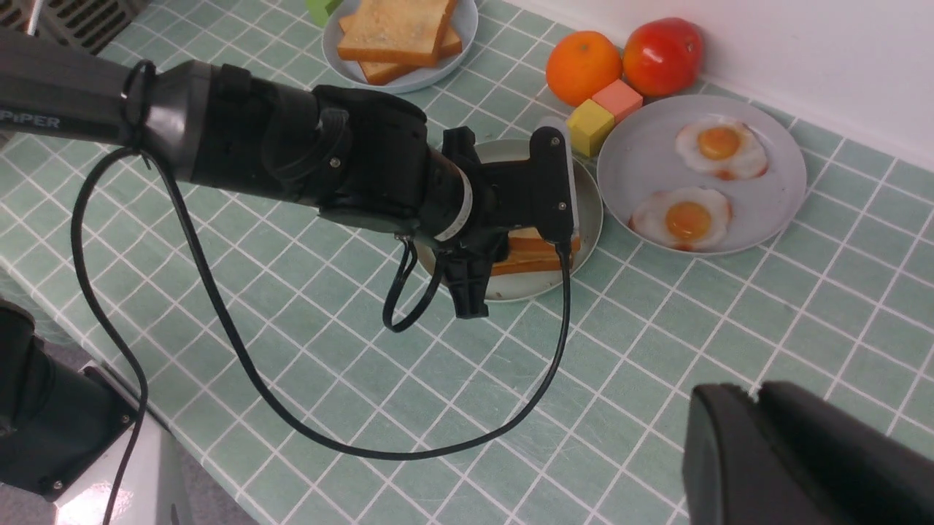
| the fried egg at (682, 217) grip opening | 0.09 m |
